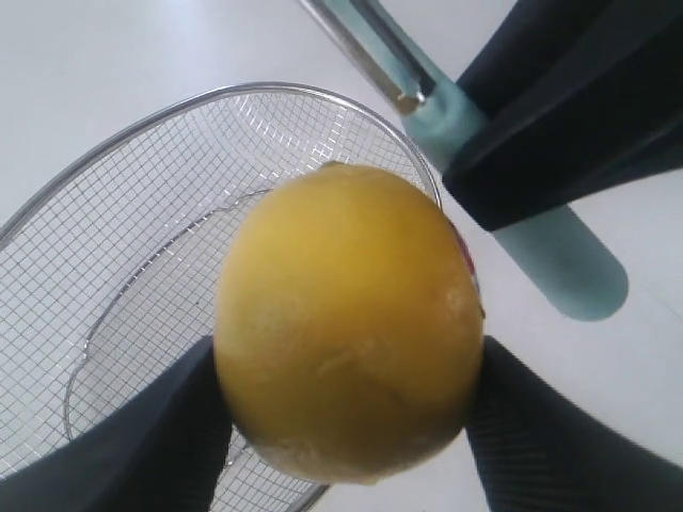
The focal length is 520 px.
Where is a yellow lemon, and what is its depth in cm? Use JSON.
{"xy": [349, 320], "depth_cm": 8.8}
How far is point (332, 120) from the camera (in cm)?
35.3
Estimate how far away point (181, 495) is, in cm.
8.8
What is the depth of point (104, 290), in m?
0.313
